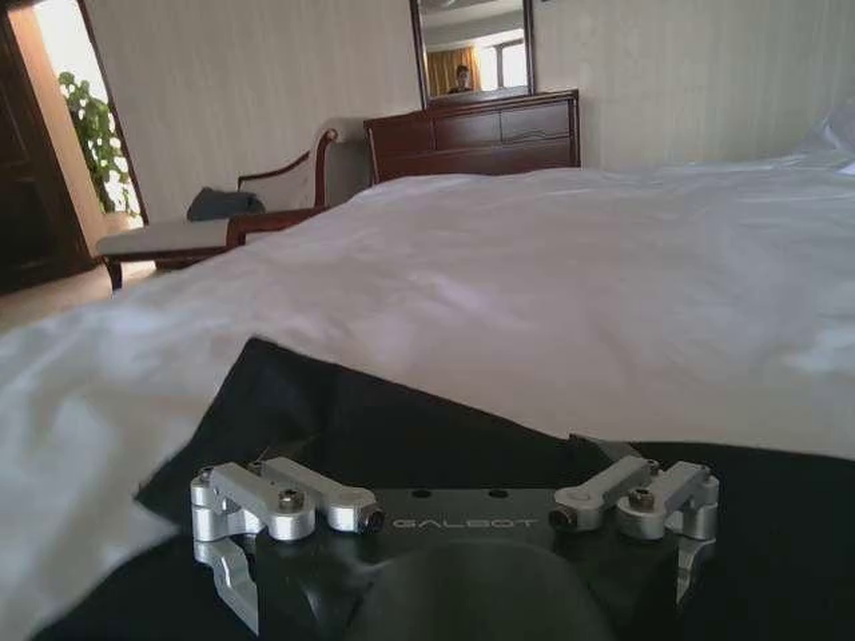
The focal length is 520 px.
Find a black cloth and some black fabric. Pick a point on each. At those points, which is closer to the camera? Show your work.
Black cloth: pixel (779, 581), depth ≈ 16.1 cm
Black fabric: pixel (211, 203), depth ≈ 346.8 cm
Comparison: 16.1 < 346.8
Answer: black cloth
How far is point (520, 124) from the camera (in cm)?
272.3
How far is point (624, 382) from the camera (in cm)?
29.2
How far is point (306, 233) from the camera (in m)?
0.890
